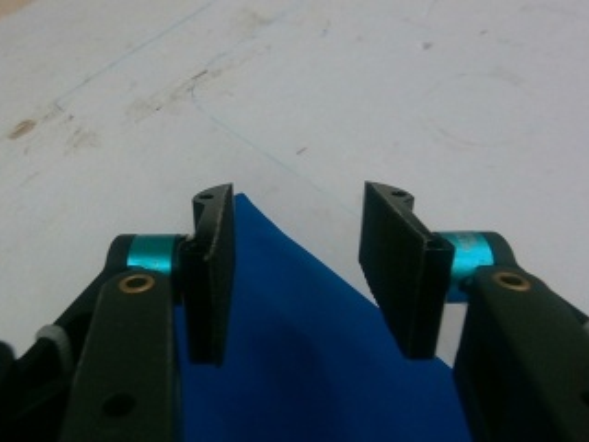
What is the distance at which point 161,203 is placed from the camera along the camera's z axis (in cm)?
17.9

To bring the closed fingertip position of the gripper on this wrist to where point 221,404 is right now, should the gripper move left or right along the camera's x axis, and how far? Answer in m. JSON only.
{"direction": "left", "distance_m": 0.023}

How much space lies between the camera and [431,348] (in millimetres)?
88

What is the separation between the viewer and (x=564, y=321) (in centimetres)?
6.5

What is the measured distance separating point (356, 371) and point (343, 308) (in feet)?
0.071

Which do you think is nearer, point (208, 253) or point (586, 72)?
point (208, 253)

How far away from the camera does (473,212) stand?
0.165 meters

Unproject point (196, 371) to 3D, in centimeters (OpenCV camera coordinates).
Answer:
(-3.4, 5.1, 13.4)

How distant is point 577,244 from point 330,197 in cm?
9.2

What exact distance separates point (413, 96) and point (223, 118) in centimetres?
9.7

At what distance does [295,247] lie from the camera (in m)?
0.160

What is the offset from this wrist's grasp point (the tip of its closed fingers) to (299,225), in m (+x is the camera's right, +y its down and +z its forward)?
(0.003, -0.004, 0.055)

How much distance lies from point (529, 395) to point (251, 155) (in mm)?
156

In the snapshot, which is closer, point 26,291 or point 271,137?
point 26,291

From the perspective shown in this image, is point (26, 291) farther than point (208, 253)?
Yes

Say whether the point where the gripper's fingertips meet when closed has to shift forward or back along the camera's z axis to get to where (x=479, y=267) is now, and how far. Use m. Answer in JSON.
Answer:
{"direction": "back", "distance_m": 0.036}

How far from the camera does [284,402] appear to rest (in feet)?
0.422

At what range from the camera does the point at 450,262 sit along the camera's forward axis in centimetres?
8.0

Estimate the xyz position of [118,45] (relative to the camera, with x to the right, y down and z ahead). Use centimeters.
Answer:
(-11.7, -11.7, 25.5)

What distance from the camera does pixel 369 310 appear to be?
0.144m

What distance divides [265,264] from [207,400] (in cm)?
5.4

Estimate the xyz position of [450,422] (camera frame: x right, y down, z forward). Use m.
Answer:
(0.045, 0.059, 0.121)

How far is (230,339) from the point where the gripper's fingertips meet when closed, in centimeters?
5.0

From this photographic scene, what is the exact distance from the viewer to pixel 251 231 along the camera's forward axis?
0.167 meters

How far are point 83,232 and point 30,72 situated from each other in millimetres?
150

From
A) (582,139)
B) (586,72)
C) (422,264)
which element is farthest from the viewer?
(586,72)

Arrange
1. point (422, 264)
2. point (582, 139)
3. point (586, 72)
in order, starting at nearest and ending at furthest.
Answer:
point (422, 264), point (582, 139), point (586, 72)
